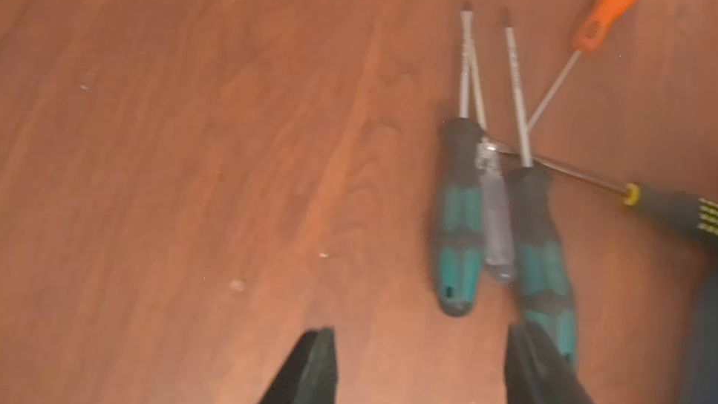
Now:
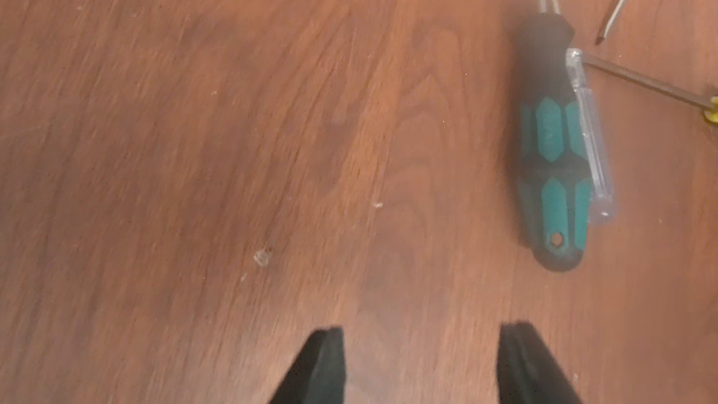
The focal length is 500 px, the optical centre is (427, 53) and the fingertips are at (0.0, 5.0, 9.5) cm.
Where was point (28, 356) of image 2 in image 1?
[92, 332]
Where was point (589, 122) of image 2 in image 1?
[493, 202]
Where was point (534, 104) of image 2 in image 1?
[443, 187]
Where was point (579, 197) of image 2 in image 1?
[469, 261]
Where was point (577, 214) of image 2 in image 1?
[466, 274]
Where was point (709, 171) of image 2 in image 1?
[625, 246]
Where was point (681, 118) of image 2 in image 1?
[598, 199]
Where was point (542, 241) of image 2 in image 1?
[439, 292]
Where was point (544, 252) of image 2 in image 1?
[441, 300]
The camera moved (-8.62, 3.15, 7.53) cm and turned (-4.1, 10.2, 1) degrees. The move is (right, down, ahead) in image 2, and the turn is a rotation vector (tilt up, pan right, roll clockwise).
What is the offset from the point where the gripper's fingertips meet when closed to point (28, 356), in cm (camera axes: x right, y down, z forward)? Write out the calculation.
Match in image 1: (92, 332)
Lens distortion: small
Corrected for the turn = (92, 332) rotated by (4.1, -10.2, -1) degrees = (-32, 331)
Parallax in x = -32 - 28 = -60 px
Pixels from centre = -32 - 427 = -459 px
Depth = (focal length * move right - pixels from centre * move ahead) / parallax = (500 * (-8.62) - (-459) * 7.53) / (-60) = (-4310 - (-3456.27)) / (-60) = -853.73 / (-60) = 14.2 cm
Right of the camera: about -11.4 cm
Down from the camera: about 8.1 cm
Offset = (right, down, depth) - fingertips = (-11.4, 8.1, 14.2) - (0.0, 5.0, 9.5) = (-11.4, 3.1, 4.7) cm
Would the fingertips close on that exact spot? no
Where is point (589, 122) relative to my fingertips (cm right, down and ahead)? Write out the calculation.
Match in image 1: (493, 202)
Lens distortion: small
Corrected for the turn = (493, 202) rotated by (4.1, -10.2, -1) degrees = (405, 162)
Parallax in x = 405 - 589 = -184 px
Pixels from centre = 405 - 427 = -22 px
Depth = (focal length * move right - pixels from centre * move ahead) / parallax = (500 * (-8.62) - (-22) * 7.53) / (-184) = (-4310 - (-165.66)) / (-184) = -4144.34 / (-184) = 22.5 cm
Right of the camera: about 7.3 cm
Down from the camera: about 2.9 cm
Offset = (right, down, depth) - fingertips = (7.3, 2.9, 22.5) - (0.0, 5.0, 9.5) = (7.3, -2.1, 13.0) cm
Would the fingertips close on that exact spot? no
